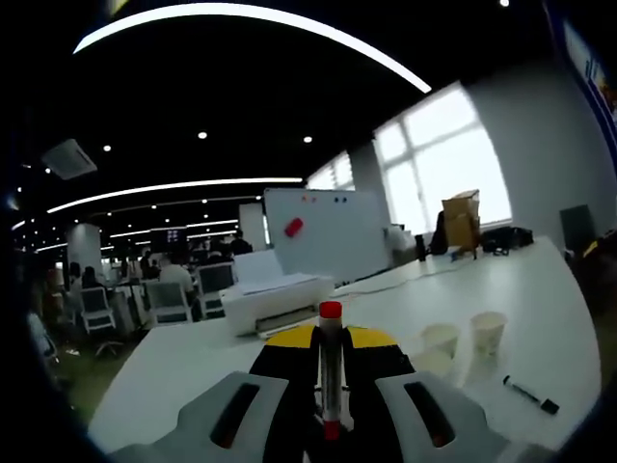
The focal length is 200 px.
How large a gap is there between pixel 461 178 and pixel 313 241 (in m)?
1.970

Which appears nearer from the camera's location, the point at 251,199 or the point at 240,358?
the point at 240,358

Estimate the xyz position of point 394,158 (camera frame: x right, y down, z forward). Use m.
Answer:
(1.042, -1.114, 2.803)

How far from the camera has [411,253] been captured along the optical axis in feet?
7.907

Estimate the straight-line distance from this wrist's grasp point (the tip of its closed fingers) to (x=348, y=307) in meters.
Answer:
0.732

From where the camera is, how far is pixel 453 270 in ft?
3.145

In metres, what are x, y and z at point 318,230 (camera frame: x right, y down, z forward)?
(-0.042, -0.015, 1.219)

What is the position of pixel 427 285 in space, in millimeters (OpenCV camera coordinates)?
(469, 245, 830)

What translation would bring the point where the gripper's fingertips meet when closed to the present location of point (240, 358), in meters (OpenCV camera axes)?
(-0.228, 0.290, 0.314)

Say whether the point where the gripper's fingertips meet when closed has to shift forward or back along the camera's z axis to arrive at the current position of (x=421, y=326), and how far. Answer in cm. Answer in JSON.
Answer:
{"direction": "forward", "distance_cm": 34.8}

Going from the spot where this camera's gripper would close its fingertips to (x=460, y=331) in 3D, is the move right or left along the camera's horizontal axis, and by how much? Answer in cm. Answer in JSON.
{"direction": "right", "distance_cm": 33.2}

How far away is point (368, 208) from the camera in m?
1.486

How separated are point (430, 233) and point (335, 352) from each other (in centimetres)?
272.0

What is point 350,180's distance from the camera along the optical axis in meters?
3.804

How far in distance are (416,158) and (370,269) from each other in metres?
1.900

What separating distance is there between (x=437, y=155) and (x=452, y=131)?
0.398m

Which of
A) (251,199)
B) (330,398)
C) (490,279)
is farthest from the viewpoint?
(251,199)

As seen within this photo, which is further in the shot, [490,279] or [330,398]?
[490,279]

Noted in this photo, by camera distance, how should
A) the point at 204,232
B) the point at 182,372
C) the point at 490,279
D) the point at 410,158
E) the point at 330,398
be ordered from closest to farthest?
the point at 330,398 → the point at 182,372 → the point at 490,279 → the point at 410,158 → the point at 204,232

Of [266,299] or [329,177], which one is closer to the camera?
[266,299]

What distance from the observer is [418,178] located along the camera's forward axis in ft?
8.211

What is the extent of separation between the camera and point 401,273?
124.5 centimetres

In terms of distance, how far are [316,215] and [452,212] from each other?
1.055 metres

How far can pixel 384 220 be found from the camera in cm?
315.5

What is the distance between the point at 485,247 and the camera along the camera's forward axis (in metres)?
1.085

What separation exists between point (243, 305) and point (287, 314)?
19.5 cm

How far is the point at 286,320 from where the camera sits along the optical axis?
2.221 ft
